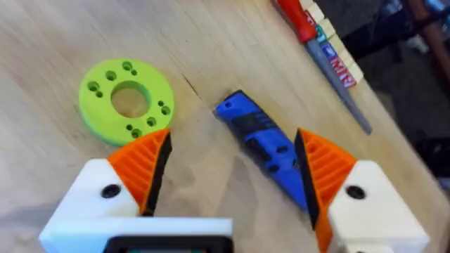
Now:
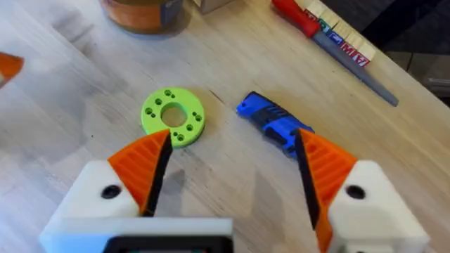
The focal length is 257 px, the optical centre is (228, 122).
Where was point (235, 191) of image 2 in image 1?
[198, 216]
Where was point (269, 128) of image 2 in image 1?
[253, 138]
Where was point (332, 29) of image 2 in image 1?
[328, 40]
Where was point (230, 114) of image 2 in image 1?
[206, 112]
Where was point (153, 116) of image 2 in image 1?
[99, 95]
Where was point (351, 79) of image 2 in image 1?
[334, 98]
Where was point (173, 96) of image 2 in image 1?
[134, 73]
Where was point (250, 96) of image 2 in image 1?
[236, 96]
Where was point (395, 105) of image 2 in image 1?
[369, 133]
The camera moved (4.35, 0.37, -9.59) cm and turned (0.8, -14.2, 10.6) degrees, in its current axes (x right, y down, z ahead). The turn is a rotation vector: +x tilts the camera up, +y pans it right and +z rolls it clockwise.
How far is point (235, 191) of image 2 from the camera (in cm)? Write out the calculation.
Match in image 1: (198, 216)
Lens distortion: small
Without the rotation = (198, 216) rotated by (-0.8, 14.2, -10.6) degrees = (280, 219)
Parallax in x = 280 - 235 = 45 px
Pixels from centre = 280 - 228 = 52 px
Depth = (focal length * move right - pixels from centre * move ahead) / parallax = (257 * 4.35 - 52 * (-9.59)) / 45 = (1117.95 - (-498.68)) / 45 = 1616.63 / 45 = 35.9 cm
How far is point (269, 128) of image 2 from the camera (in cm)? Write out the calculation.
Match in image 1: (253, 138)
Lens distortion: small
Without the rotation = (253, 138) rotated by (-0.8, 14.2, -10.6) degrees = (323, 131)
Parallax in x = 323 - 269 = 54 px
Pixels from centre = 323 - 228 = 95 px
Depth = (focal length * move right - pixels from centre * move ahead) / parallax = (257 * 4.35 - 95 * (-9.59)) / 54 = (1117.95 - (-911.05)) / 54 = 2029 / 54 = 37.6 cm
